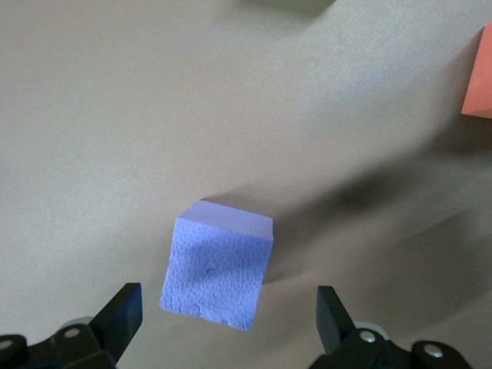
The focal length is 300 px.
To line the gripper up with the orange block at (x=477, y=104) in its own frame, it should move 16.3 cm to the right and 11.5 cm up.
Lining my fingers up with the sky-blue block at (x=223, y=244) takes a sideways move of 0.4 cm to the left.
